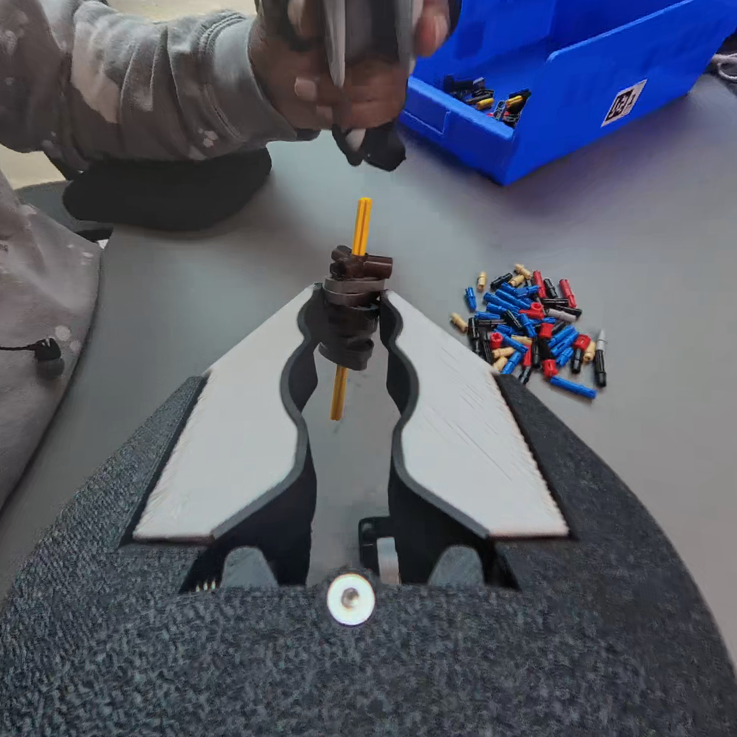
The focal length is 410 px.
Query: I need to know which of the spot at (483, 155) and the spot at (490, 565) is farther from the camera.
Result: Ranking the spot at (483, 155) and the spot at (490, 565) by depth, the farther comes out as the spot at (483, 155).
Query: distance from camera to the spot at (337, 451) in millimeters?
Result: The range from the camera to the spot at (337, 451) is 224 mm.
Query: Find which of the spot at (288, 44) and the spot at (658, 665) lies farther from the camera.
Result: Between the spot at (288, 44) and the spot at (658, 665), the greater distance from the camera belongs to the spot at (288, 44).
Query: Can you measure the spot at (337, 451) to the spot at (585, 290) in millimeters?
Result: The Euclidean distance from the spot at (337, 451) to the spot at (585, 290) measures 196 mm.
